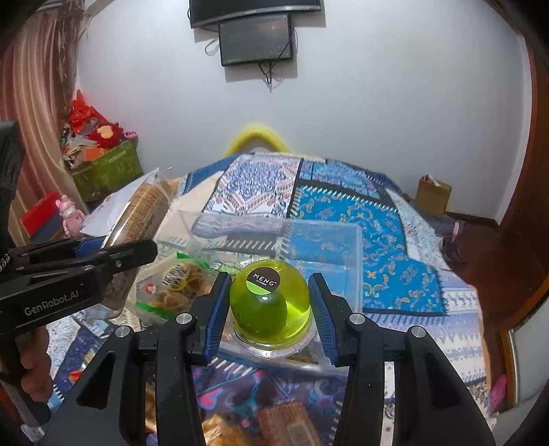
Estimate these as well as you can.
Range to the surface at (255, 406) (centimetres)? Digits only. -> 15.4
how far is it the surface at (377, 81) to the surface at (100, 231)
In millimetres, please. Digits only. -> 1525
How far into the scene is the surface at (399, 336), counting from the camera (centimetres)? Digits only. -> 6.4
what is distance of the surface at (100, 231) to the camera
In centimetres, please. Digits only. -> 66.6
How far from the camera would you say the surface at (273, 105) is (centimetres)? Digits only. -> 107.3
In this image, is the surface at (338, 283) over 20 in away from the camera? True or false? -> False.
